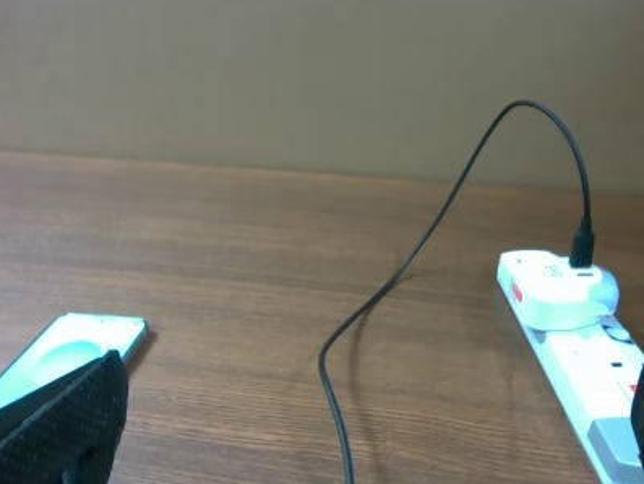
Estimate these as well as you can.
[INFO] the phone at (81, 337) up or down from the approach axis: down
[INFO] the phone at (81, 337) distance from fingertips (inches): 13.4
